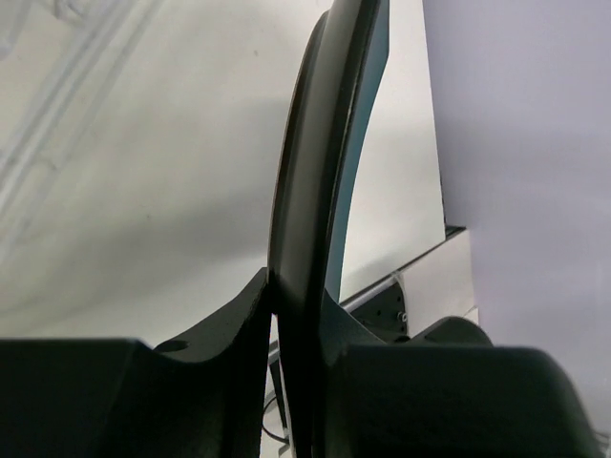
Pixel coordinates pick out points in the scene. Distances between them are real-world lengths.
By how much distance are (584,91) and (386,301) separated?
0.324 meters

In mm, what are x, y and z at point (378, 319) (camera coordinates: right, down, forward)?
(84, 99, 423)

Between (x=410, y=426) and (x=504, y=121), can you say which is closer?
(x=410, y=426)

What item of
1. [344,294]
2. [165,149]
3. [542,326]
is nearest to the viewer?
[165,149]

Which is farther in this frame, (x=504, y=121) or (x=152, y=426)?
(x=504, y=121)

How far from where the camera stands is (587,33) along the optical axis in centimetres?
39.6

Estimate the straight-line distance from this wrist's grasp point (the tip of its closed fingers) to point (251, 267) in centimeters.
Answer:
17.0

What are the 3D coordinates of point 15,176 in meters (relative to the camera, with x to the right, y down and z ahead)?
(-0.162, -0.031, 0.207)

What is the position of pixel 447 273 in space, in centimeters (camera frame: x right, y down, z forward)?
(20.5, 6.0, 53.5)

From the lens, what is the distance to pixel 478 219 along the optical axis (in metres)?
0.548

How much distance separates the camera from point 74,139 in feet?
0.740

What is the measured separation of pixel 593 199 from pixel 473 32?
10.00 inches

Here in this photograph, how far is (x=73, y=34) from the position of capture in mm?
222

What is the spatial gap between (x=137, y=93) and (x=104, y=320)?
151 mm

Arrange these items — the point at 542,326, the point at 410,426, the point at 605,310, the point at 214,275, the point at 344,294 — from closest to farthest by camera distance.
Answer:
the point at 410,426 → the point at 214,275 → the point at 344,294 → the point at 605,310 → the point at 542,326

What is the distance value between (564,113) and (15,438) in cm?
54.1

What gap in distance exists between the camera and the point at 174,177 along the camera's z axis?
0.268m

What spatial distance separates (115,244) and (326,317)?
0.646ft

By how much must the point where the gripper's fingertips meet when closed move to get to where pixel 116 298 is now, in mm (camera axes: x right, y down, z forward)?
(-118, 26, 96)

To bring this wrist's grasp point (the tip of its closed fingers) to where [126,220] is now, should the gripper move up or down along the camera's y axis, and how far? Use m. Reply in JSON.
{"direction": "up", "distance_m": 0.025}

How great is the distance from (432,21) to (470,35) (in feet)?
0.190

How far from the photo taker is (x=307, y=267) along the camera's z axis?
101 mm

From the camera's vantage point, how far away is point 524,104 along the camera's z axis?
458mm

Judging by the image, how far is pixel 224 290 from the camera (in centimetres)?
29.9

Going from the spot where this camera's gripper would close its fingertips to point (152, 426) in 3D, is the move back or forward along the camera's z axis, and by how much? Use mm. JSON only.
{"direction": "back", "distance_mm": 110}

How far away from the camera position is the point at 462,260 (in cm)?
56.3
